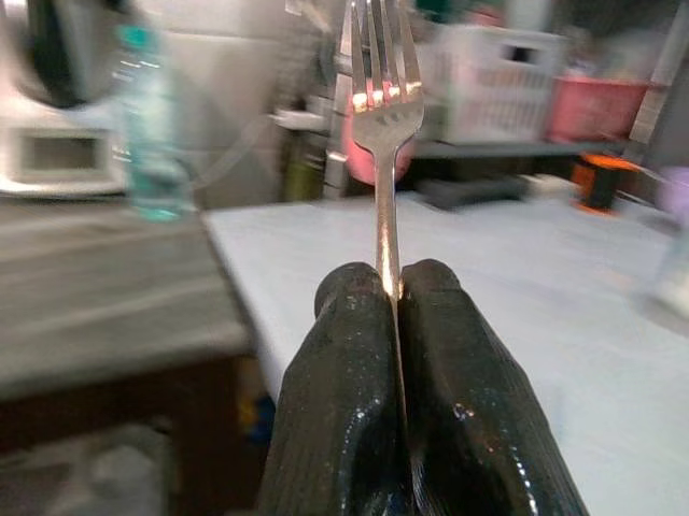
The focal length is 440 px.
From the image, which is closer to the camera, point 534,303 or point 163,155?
point 534,303

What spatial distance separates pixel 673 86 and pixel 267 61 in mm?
910

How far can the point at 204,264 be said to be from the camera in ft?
1.600

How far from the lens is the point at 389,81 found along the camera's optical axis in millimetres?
133

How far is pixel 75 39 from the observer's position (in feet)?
2.025

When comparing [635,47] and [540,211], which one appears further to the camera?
[635,47]

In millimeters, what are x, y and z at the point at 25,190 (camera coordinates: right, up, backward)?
(-454, 88, -615)

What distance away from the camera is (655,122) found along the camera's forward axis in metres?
1.021

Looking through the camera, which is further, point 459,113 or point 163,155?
point 459,113

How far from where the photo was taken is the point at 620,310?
0.438m

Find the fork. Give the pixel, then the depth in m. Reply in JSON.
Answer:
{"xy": [383, 98], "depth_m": 0.131}

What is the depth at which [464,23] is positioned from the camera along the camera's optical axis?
0.796 m

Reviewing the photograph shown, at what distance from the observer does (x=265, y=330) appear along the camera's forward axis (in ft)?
1.248

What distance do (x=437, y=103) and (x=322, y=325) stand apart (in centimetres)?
81.7

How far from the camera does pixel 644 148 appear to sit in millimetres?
1051

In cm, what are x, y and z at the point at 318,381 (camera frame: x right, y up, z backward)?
(-0.4, -1.8, -6.0)

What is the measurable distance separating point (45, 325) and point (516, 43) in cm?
84.8

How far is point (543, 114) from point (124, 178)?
2.645ft
